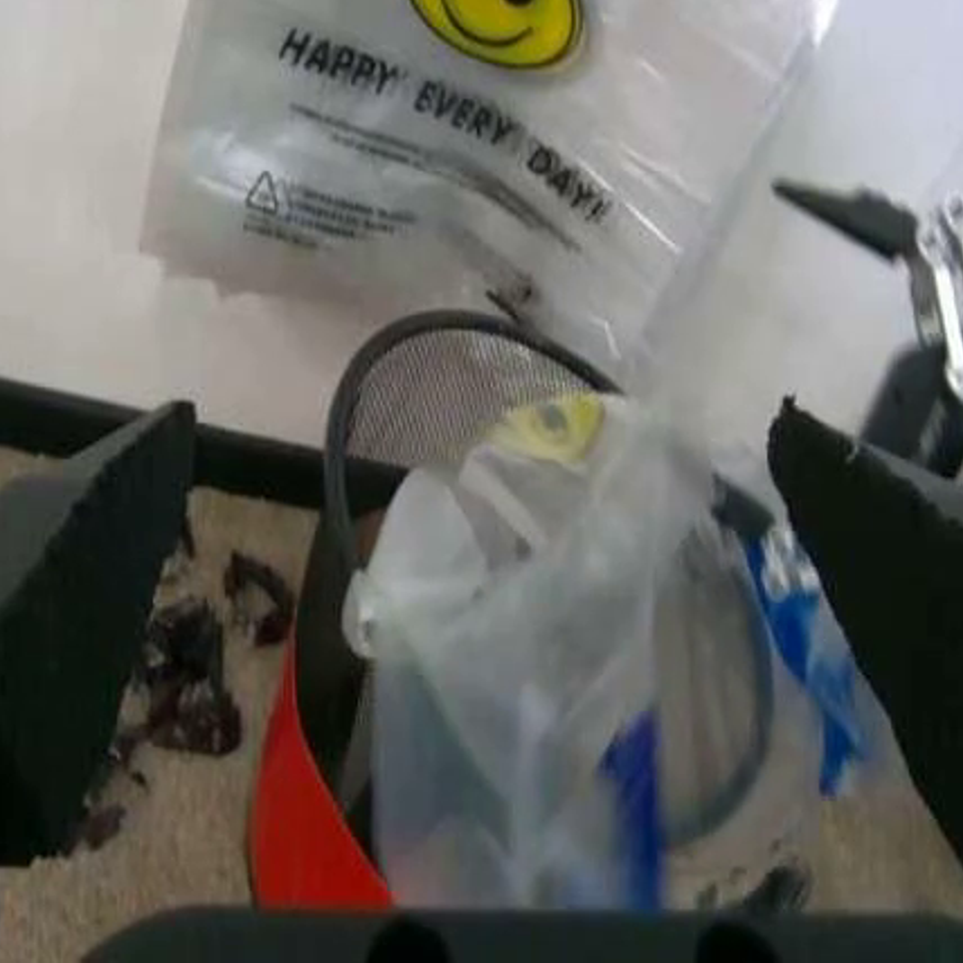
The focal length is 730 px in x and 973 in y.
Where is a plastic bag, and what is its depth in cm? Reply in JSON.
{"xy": [491, 91], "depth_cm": 43.9}
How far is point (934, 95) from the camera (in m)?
0.527
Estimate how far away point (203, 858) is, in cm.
46.9
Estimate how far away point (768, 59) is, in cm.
38.3
